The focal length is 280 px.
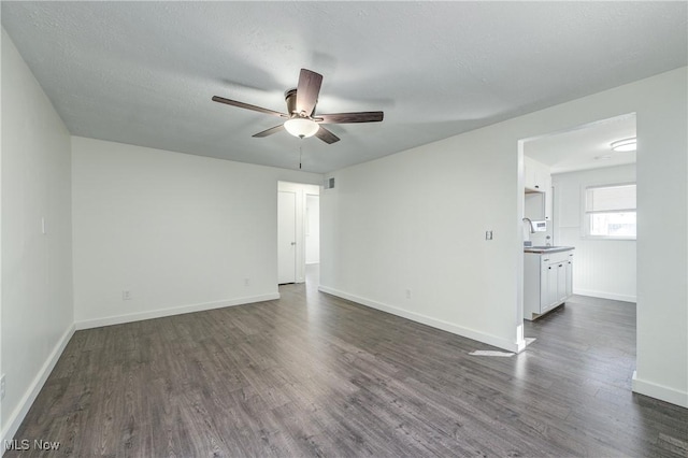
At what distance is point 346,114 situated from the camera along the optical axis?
6.96 feet

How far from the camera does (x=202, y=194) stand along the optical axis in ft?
14.6

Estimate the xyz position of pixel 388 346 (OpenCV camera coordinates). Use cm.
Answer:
(49, 129, 308)

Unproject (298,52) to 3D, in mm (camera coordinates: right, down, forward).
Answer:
(-295, -1142, 1814)

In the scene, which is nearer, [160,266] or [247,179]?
[160,266]

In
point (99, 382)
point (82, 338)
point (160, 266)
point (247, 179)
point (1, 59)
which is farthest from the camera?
point (247, 179)

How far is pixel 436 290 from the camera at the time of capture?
3.71 m

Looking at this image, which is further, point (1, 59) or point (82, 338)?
point (82, 338)

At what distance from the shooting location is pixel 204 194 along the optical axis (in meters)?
4.48

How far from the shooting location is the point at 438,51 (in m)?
1.82

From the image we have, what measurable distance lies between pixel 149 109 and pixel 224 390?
2.65 m

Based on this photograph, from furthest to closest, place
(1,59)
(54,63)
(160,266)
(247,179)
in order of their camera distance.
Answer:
(247,179) > (160,266) > (54,63) > (1,59)

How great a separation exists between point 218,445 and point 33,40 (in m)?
2.70

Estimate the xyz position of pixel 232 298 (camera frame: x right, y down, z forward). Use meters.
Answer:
(-1.87, 1.16, 4.72)

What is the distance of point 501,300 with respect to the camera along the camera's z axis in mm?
3055

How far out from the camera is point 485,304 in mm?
3195

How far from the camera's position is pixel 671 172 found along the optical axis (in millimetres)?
2055

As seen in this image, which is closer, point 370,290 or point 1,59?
point 1,59

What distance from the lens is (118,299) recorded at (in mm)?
3803

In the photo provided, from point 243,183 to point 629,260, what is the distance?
6776 mm

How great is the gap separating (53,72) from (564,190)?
741 centimetres

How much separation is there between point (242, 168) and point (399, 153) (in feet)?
8.69

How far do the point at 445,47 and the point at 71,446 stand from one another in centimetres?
330
